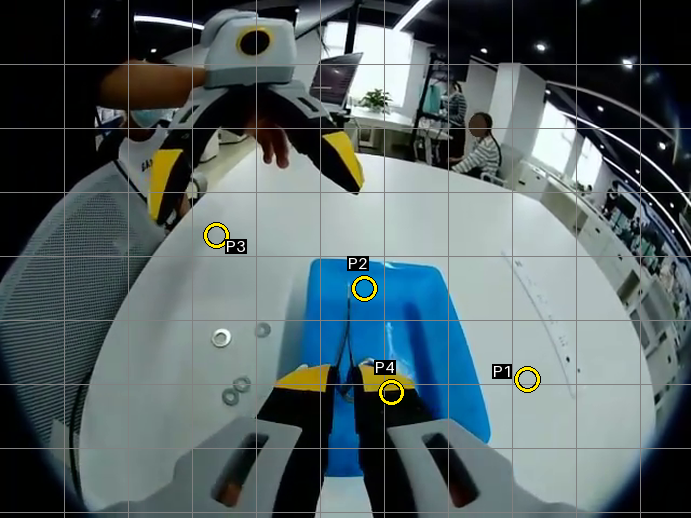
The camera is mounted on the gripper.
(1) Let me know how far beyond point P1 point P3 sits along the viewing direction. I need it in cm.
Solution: Roughly 11.6 cm.
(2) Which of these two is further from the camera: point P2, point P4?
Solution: Point P2.
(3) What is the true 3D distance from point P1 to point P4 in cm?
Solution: Roughly 22.2 cm.
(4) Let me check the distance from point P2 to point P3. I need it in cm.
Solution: Roughly 22.4 cm.
